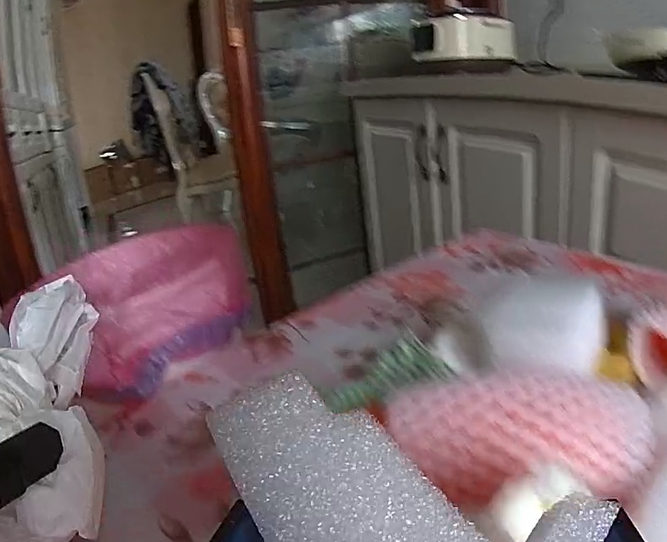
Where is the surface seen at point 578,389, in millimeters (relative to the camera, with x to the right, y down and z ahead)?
(104, 49, 202)

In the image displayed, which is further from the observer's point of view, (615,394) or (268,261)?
(268,261)

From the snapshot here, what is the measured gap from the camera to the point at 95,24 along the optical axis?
15.534 feet

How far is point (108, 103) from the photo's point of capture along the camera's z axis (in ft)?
16.862

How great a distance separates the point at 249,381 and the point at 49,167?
2432 mm

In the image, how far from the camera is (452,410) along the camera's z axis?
0.673ft

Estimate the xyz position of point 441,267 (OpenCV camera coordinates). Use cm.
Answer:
(11.5, -0.5, 55.8)

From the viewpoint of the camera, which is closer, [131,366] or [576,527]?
[576,527]

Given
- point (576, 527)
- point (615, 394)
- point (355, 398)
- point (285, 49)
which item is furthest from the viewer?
point (285, 49)

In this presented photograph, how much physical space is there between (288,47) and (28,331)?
1428 mm

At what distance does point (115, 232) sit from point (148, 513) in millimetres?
3936

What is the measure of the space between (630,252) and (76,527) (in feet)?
2.488

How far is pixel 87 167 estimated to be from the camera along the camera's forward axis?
204.38 inches

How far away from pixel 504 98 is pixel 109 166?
5229 mm

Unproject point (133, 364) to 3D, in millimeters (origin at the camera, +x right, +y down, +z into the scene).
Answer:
(-165, 69, 403)

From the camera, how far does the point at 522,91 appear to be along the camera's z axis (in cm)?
78.9

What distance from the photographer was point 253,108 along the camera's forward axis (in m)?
1.417

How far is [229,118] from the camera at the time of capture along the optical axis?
1.428 meters

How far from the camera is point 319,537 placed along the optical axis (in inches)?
3.90

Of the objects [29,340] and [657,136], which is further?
[657,136]

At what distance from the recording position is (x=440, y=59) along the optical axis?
129.8cm

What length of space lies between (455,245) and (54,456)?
525 millimetres

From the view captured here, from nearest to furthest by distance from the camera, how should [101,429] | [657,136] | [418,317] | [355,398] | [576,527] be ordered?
[576,527]
[355,398]
[101,429]
[418,317]
[657,136]
